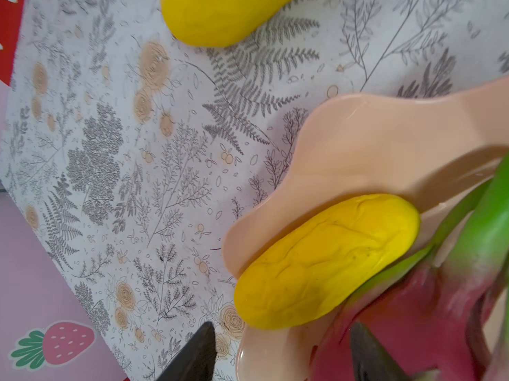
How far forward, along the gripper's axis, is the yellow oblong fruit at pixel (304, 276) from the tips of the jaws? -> 3.8 cm.
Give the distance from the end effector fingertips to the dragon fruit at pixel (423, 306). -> 7.2 cm.
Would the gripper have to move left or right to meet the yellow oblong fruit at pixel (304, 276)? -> Right.
